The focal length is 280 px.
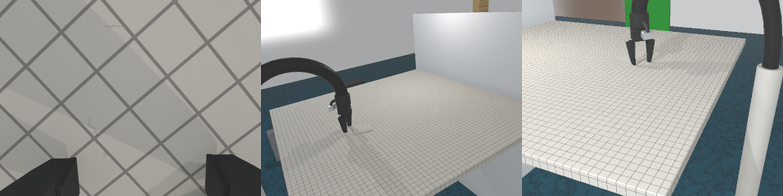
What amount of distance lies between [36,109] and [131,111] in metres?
0.039

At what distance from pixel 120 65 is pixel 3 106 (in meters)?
0.052

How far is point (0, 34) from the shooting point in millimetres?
111

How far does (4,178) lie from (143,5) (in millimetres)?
94

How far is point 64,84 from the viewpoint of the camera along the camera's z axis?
113mm

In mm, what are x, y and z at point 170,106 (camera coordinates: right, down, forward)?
(16, 4, 113)

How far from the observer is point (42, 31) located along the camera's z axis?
11.0 centimetres

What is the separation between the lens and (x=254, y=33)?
106mm

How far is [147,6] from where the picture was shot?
106 millimetres

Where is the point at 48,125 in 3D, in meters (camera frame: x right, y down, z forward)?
(-0.034, 0.011, 0.117)

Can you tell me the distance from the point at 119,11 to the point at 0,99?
0.197 feet

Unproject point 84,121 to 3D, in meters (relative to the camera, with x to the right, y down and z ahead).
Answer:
(-0.019, 0.010, 0.116)

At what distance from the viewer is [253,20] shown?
106mm

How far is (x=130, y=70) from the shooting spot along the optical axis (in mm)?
111

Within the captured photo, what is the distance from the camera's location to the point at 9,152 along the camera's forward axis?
120mm

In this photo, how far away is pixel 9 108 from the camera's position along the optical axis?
11.6 cm
